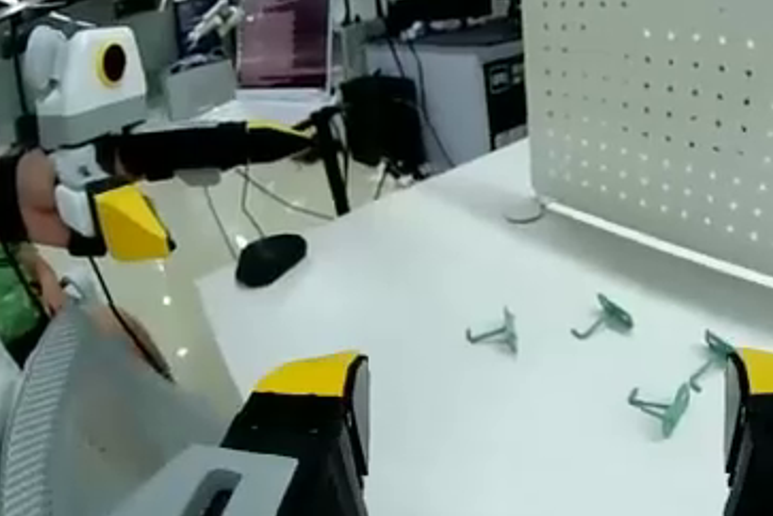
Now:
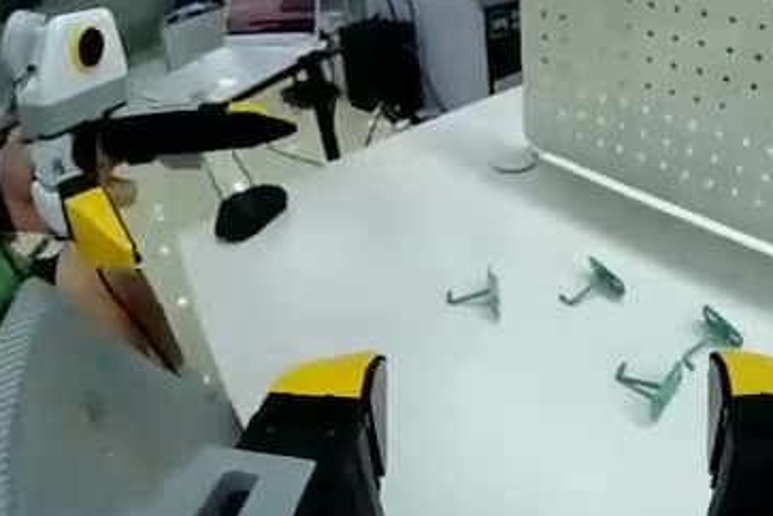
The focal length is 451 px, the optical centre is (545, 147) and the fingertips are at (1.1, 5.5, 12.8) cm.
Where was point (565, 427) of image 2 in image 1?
[582, 448]
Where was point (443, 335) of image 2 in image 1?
[463, 371]
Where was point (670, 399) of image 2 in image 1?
[679, 419]
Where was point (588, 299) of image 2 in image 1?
[599, 333]
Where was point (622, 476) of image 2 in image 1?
[637, 490]
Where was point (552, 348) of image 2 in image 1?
[566, 379]
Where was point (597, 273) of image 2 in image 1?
[606, 309]
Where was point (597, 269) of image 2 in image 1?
[606, 305]
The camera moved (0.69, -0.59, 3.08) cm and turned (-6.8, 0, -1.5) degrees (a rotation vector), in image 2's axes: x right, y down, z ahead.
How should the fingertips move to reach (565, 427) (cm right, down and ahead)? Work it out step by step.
Match in image 1: (582, 448)
Lens distortion: too large to triangulate
Depth ≈ 24.3 cm
Right of the camera ≈ 1.3 cm
Down from the camera ≈ 17.5 cm
Offset = (right, down, depth) - fingertips = (1.3, 17.5, 24.3) - (1.1, 5.5, 12.8) = (0.2, 12.0, 11.5) cm
Between the fingers? no
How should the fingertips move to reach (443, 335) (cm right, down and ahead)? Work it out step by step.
Match in image 1: (463, 371)
Lens distortion: too large to triangulate
Depth ≈ 31.2 cm
Right of the camera ≈ -7.6 cm
Down from the camera ≈ 14.2 cm
Offset = (right, down, depth) - fingertips = (-7.6, 14.2, 31.2) - (1.1, 5.5, 12.8) = (-8.7, 8.7, 18.4) cm
Between the fingers? no
